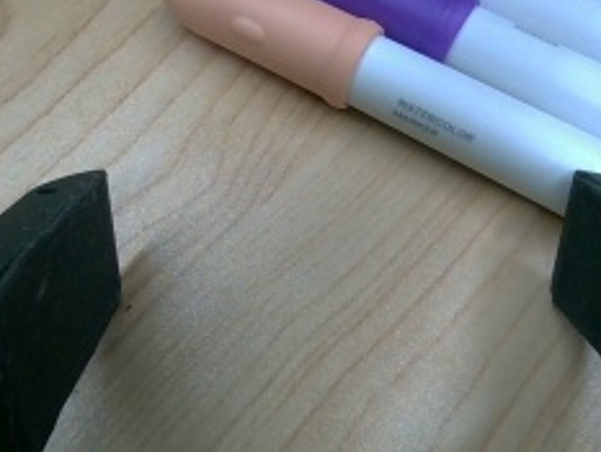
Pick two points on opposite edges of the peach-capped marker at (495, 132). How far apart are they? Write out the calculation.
Real size ≈ 1.4 cm
Opposite edges: (478, 170), (510, 100)
Apparent size = √((510 − 478)² + (170 − 100)²) = 77 px
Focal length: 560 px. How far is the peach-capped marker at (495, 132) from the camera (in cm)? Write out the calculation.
Depth = focal length × real size / apparent size = 560 × 1.4 / 77 = 10.2 cm
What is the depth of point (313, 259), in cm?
10.3
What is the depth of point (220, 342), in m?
0.097
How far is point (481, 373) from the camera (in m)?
0.095
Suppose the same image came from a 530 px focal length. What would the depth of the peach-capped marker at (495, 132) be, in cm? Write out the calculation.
Depth = focal length × real size / apparent size = 530 × 1.4 / 77 = 9.6 cm
